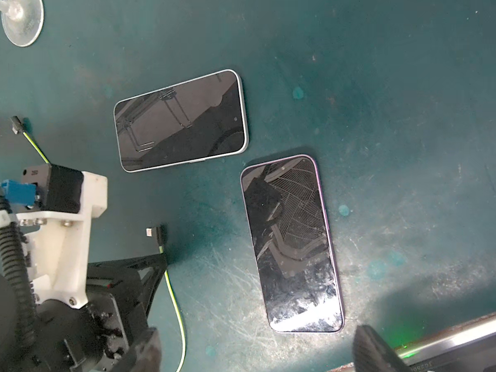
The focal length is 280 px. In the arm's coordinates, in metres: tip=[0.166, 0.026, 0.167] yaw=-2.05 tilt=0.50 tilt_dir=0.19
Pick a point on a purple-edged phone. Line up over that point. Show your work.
Purple-edged phone: at (282, 193)
Going straight down, the gripper lands at: (311, 236)
Offset right in the image ≈ -0.026 m
Offset up in the image ≈ 0.035 m
Image right, in the arm's axes = (cos(yaw), sin(yaw)) = (cos(-2.05), sin(-2.05)) = (-0.461, -0.887)
Image up, in the arm's axes = (-sin(yaw), cos(yaw)) = (0.887, -0.461)
Move = offset right × image right + offset up × image up = -0.026 × (-0.461, -0.887) + 0.035 × (0.887, -0.461) = (0.043, 0.007) m
Target = tip + move = (0.166, 0.026) + (0.043, 0.007) = (0.209, 0.033) m
Distance to move = √(0.043² + 0.007²) = 0.044 m
Lined up to begin with (within 0.02 m)? 0.044 ≥ 0.02, so no
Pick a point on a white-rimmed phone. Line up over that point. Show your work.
White-rimmed phone: at (180, 124)
Going straight down, the gripper lands at: (311, 236)
Offset right in the image ≈ -0.130 m
Offset up in the image ≈ 0.095 m
Image right, in the arm's axes = (cos(yaw), sin(yaw)) = (cos(-2.05), sin(-2.05)) = (-0.461, -0.887)
Image up, in the arm's axes = (-sin(yaw), cos(yaw)) = (0.887, -0.461)
Move = offset right × image right + offset up × image up = -0.130 × (-0.461, -0.887) + 0.095 × (0.887, -0.461) = (0.144, 0.072) m
Target = tip + move = (0.166, 0.026) + (0.144, 0.072) = (0.310, 0.098) m
Distance to move = √(0.144² + 0.072²) = 0.161 m
Lined up to begin with (within 0.02 m)? 0.161 ≥ 0.02, so no
